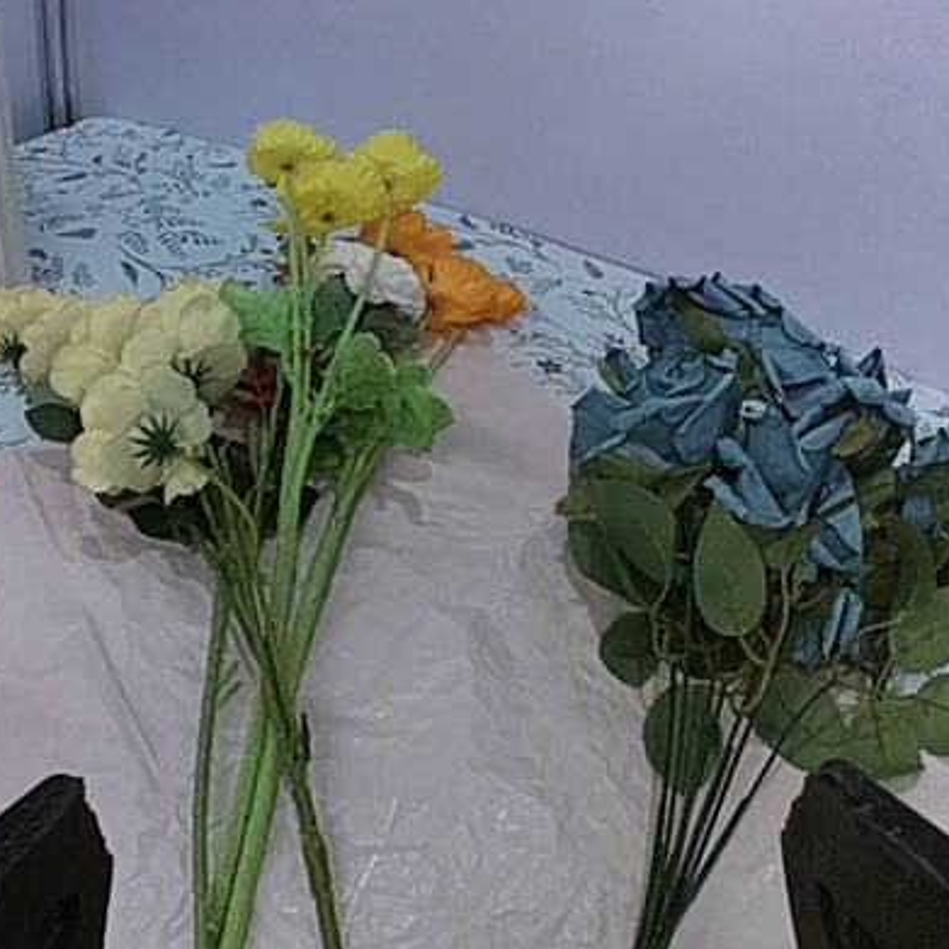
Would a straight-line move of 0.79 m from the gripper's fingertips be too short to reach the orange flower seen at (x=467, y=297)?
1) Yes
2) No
2
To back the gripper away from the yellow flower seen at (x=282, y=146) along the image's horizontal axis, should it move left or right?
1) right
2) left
1
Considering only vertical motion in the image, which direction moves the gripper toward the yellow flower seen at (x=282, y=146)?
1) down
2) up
2
